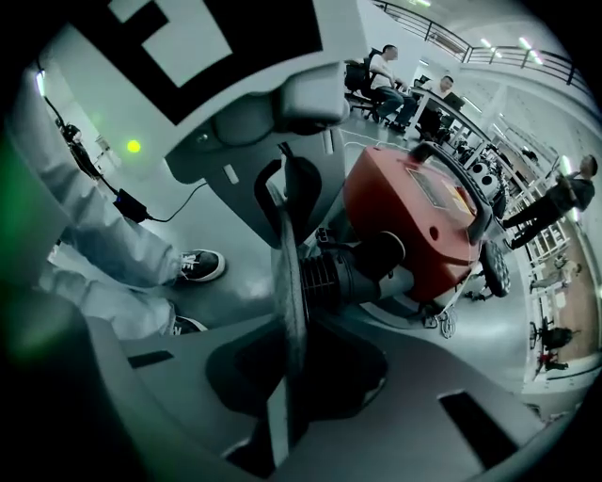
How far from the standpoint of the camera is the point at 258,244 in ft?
1.654

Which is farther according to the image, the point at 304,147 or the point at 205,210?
the point at 205,210

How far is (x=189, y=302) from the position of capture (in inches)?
15.31

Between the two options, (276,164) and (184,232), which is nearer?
(276,164)

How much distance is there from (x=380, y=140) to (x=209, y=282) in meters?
1.721

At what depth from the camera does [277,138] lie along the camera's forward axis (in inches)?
2.90

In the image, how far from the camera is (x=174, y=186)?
1.979 feet

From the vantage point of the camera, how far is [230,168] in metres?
0.084

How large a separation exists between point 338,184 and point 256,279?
0.427 m

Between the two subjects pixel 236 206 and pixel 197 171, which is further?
pixel 236 206

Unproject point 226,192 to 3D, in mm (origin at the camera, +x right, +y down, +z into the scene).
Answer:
(-55, -34, 92)

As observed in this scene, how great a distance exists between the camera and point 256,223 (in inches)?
4.33

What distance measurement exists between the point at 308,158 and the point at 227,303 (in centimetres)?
48.1

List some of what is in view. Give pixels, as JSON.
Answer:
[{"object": "red vacuum cleaner", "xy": [426, 216]}]

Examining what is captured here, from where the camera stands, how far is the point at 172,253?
36.2 cm

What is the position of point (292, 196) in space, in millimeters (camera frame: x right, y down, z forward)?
(-10, -41, 130)

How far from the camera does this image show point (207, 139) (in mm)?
60

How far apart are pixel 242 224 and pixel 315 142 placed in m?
0.513
